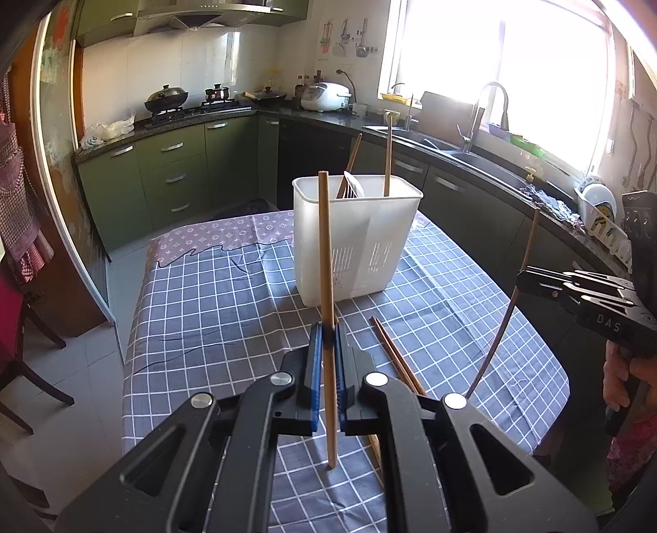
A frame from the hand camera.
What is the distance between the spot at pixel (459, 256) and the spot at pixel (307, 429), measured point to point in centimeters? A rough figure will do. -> 50
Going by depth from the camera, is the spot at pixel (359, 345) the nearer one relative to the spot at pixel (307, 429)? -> no
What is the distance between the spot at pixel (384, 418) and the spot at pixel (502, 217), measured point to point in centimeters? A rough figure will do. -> 89
